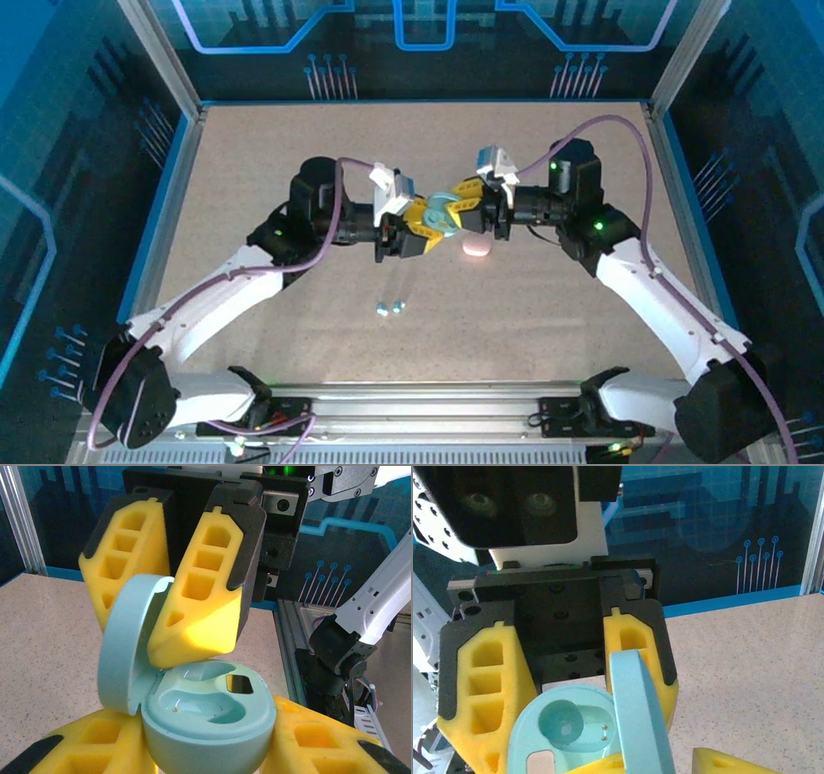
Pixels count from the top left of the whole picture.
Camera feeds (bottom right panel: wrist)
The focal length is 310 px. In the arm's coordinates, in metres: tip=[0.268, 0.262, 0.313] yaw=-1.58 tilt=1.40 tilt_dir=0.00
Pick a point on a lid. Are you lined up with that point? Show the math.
Lid: pixel (644, 748)
Where the gripper would land, going straight down: (669, 763)
Error right in the image ~ -0.005 m
Error up in the image ~ -0.014 m, ignoring height (the point only appears above the landing spot because of the viewpoint)
Image right, in the arm's axes = (cos(yaw), sin(yaw)) = (cos(-1.58), sin(-1.58)) = (-0.009, -1.000)
Image up, in the arm's axes = (-sin(yaw), cos(yaw)) = (1.000, -0.009)
Move = error right * image right + error up * image up = -0.005 * (-0.009, -1.000) + (-0.014) * (1.000, -0.009) = (-0.014, 0.005) m
New position = tip + move = (0.268, 0.262) + (-0.014, 0.005) = (0.254, 0.267) m
Length of the move = sqrt((-0.014)**2 + 0.005**2) = 0.015 m
Lined up (within 0.02 m)? 0.015 < 0.02, so yes
